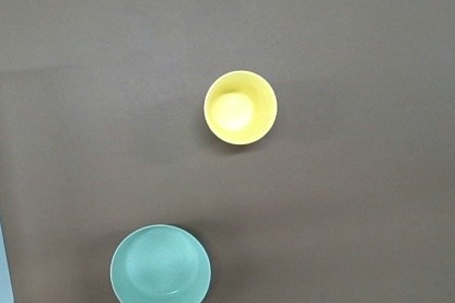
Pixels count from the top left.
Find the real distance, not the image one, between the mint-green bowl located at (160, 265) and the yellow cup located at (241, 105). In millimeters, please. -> 229
